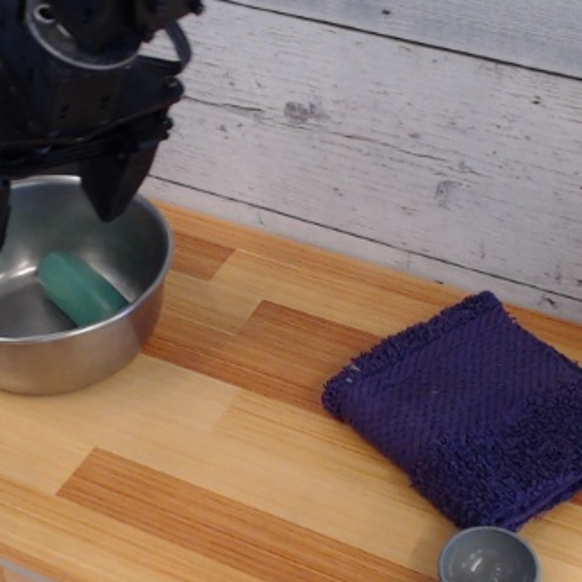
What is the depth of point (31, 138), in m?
0.392
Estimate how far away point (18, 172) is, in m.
0.414
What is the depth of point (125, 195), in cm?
45.4
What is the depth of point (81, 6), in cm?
34.7
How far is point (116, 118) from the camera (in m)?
0.409
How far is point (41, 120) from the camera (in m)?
0.388
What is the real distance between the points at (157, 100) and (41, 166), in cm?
5.2
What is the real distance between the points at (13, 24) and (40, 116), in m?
0.032
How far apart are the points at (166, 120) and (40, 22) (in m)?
0.090
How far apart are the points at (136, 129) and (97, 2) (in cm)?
8.9
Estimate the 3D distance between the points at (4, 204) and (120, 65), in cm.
7.8
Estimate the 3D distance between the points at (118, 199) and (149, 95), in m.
0.050
